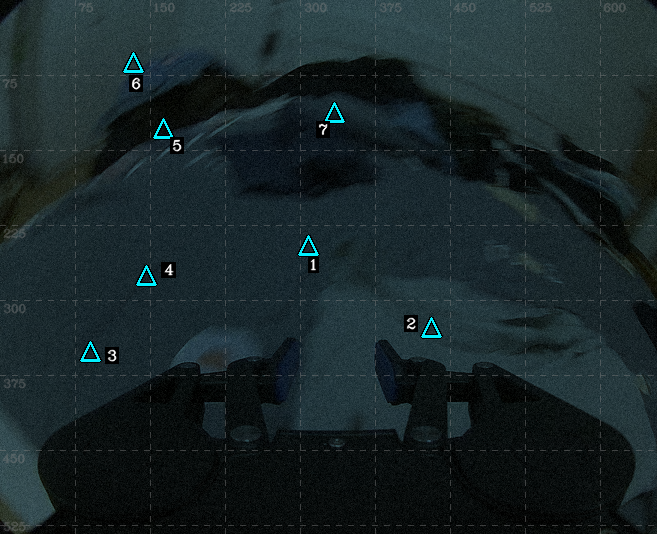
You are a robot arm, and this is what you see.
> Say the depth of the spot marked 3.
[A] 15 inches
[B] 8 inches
B
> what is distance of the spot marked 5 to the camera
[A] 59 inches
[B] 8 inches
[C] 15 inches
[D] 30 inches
D
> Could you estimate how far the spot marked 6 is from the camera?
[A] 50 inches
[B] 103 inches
A
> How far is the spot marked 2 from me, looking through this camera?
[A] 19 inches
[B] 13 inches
B
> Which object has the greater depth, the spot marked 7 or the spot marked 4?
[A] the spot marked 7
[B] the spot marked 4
A
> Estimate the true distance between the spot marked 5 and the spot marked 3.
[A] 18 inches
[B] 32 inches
B
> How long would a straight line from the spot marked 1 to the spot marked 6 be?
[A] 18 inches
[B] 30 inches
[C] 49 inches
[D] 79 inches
D
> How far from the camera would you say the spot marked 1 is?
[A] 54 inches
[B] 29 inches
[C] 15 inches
C
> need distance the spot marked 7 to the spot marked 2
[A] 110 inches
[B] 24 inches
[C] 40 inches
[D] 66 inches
B
